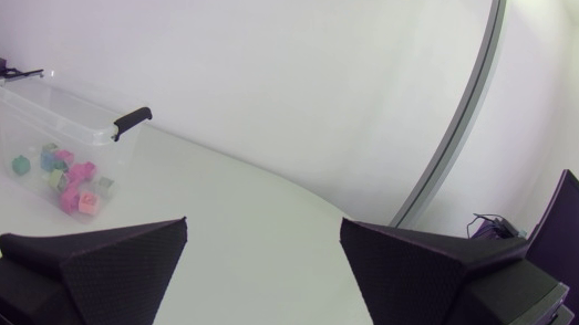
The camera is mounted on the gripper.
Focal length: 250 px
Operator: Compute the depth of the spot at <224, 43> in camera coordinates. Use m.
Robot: approx. 0.664 m
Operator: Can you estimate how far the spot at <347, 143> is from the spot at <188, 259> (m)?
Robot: approx. 0.633 m
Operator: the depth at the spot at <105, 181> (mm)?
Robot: approx. 309 mm
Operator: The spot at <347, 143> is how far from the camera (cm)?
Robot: approx. 83.5 cm
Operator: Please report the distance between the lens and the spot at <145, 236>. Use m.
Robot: approx. 0.064 m
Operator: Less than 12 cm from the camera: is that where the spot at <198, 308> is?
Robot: no
